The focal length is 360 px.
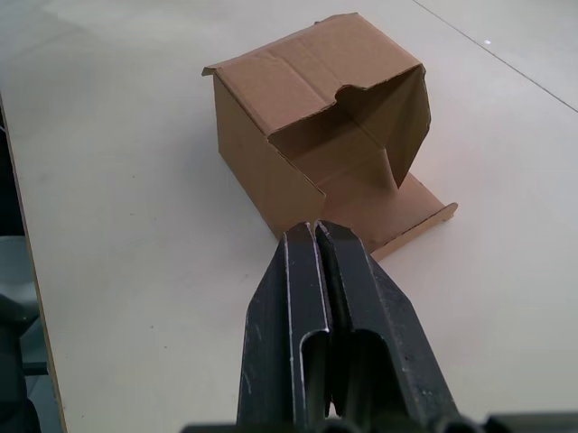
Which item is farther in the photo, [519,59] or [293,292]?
[519,59]

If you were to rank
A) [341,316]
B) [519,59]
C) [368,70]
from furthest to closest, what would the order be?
[519,59] → [368,70] → [341,316]

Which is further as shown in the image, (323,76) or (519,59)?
(519,59)

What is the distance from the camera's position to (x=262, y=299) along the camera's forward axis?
67mm

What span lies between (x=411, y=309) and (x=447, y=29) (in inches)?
15.36

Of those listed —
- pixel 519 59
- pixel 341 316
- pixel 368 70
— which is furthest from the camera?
pixel 519 59

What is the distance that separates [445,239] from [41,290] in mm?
255

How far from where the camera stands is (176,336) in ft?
0.646

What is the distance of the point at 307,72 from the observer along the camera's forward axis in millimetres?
200

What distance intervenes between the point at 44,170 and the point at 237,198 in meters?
0.152

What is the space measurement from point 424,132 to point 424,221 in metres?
0.057

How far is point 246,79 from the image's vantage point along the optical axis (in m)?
0.200

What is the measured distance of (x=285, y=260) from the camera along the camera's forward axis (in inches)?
2.85

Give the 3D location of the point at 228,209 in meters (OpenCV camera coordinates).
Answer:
(-0.041, -0.004, 0.241)

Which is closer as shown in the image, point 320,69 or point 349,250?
point 349,250

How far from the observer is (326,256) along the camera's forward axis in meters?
0.075

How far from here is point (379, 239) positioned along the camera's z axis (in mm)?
224

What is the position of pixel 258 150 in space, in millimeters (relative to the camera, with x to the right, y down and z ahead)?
(-17, -37, 202)

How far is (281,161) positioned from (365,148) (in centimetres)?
10.3

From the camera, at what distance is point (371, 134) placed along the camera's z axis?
265mm

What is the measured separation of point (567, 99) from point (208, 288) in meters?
0.340

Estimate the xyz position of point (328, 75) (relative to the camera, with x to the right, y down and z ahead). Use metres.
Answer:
(0.023, -0.078, 0.198)

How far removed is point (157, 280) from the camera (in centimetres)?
21.5
